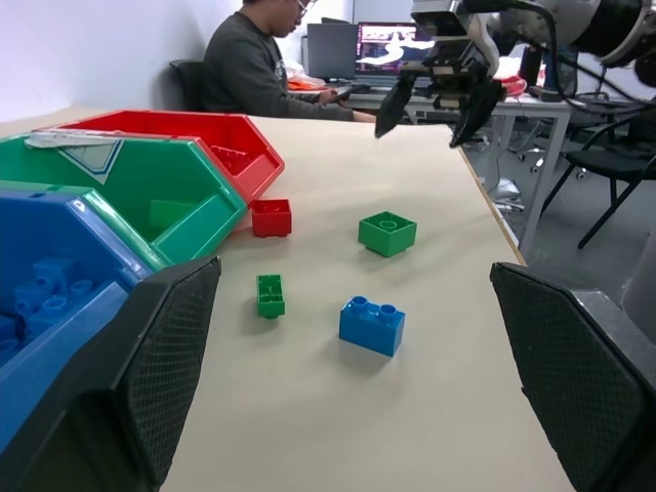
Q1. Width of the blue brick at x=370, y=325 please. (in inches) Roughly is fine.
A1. 1 inch

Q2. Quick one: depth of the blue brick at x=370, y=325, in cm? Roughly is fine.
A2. 22 centimeters

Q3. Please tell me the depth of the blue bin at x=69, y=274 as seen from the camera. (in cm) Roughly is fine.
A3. 19 centimeters

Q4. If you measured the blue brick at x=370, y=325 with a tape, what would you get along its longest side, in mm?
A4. 35 millimeters

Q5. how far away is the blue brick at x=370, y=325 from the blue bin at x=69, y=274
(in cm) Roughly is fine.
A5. 15 centimeters

